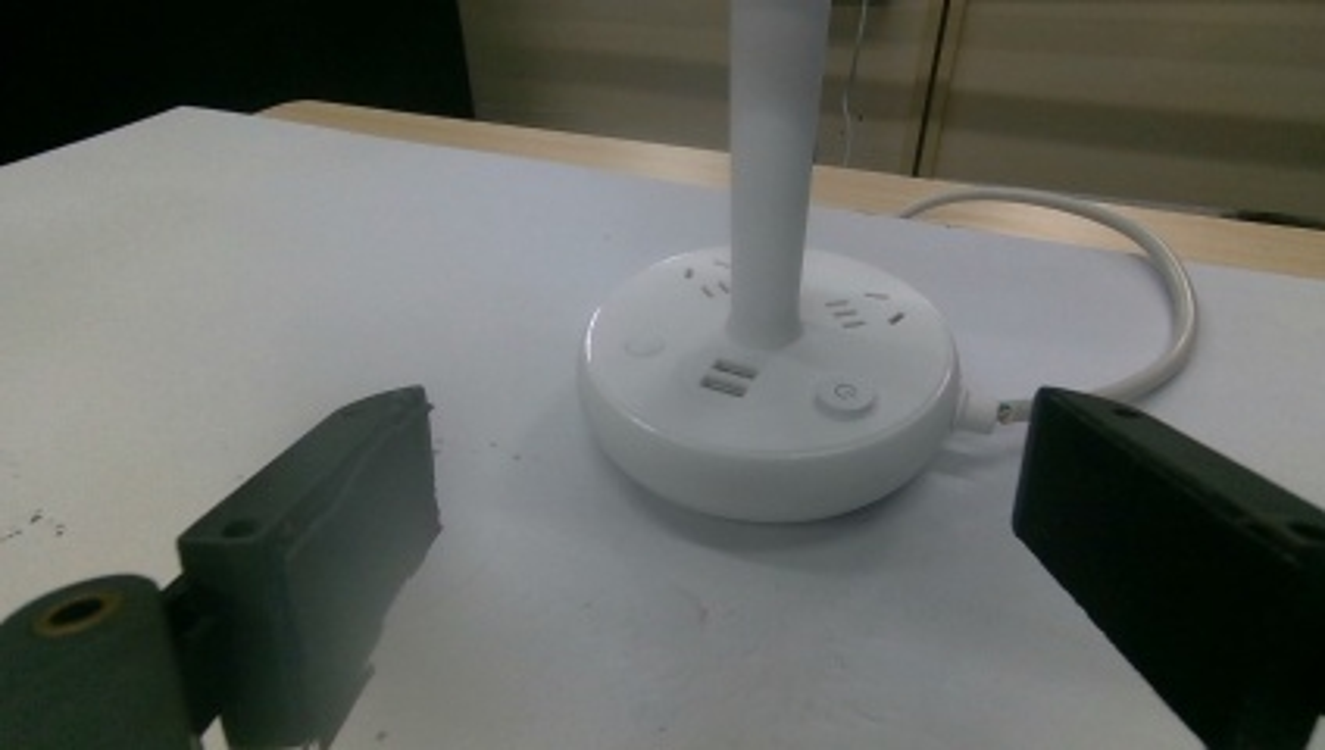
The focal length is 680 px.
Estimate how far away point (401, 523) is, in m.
0.09
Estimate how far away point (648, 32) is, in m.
1.40
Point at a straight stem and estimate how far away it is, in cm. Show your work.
Location: (773, 154)
Edges: (732, 173), (810, 173)
Apparent size = 810 - 732 = 78 px
Real size ≈ 2.0 cm
Depth = focal length · real size / apparent size = 680 · 2.0 / 78 = 17.4 cm
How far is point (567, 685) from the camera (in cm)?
15.5
